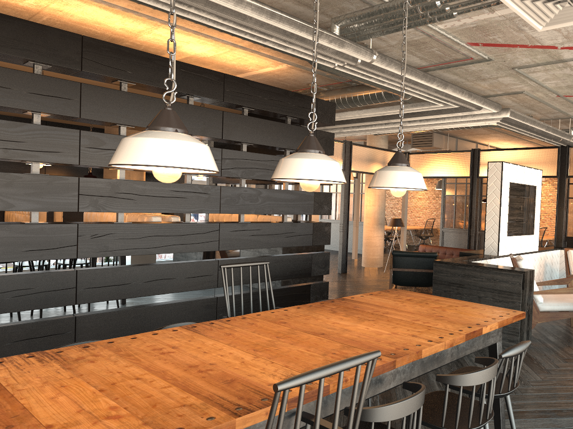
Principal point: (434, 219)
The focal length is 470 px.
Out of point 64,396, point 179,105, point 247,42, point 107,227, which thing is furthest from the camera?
point 247,42

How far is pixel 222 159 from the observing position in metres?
4.81

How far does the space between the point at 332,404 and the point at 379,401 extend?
69.5 inches

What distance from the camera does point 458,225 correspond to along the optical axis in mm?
11585

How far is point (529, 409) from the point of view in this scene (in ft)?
11.2

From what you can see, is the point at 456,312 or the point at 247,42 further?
the point at 247,42

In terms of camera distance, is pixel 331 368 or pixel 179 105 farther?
pixel 179 105

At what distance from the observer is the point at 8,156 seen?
347cm

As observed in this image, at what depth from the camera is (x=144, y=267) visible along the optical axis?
4.27 meters

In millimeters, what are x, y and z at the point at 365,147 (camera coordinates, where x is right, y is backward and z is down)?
(-1498, -10069, -1548)

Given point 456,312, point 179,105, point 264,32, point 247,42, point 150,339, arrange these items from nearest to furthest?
point 150,339 < point 456,312 < point 264,32 < point 179,105 < point 247,42

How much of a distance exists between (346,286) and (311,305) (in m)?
5.25

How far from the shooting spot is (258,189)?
5.17 metres

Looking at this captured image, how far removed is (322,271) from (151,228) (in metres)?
2.12

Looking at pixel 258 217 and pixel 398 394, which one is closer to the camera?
pixel 398 394

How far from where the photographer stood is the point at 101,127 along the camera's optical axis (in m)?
8.76

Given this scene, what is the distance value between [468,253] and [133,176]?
4.79 m

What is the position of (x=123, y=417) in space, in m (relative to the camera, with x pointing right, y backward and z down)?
(-0.93, -1.39, 0.59)

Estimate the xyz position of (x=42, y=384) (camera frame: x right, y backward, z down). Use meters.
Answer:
(-1.35, -1.60, 0.57)

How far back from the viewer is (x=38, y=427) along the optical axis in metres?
1.31

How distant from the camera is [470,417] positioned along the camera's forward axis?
6.85 ft

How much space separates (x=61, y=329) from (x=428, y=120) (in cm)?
491

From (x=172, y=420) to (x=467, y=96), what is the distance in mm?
4526
